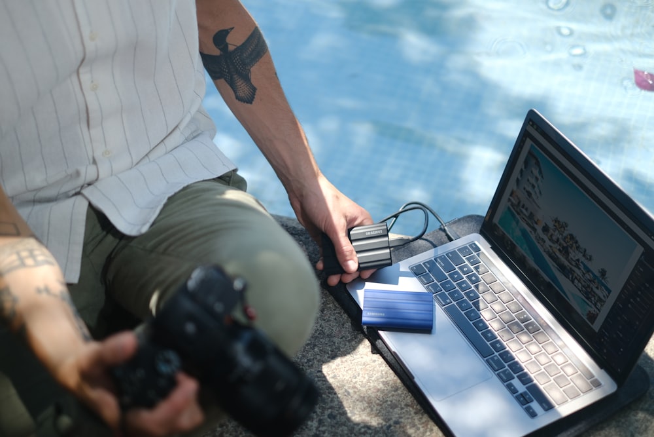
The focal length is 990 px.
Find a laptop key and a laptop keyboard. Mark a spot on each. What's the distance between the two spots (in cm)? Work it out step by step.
Laptop key: pixel (469, 331), depth ≈ 113.4 cm
Laptop keyboard: pixel (504, 329), depth ≈ 113.2 cm
Offset in the image plane ≈ 4.0 cm
Depth offset = 113.4 − 113.2 = 0.2 cm
Distance = √(offset in the image plane² + depth offset²) = √(4.0² + 0.2²) = 4.0 cm
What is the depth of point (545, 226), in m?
1.12
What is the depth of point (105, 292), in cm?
106.0
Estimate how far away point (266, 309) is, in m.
0.90
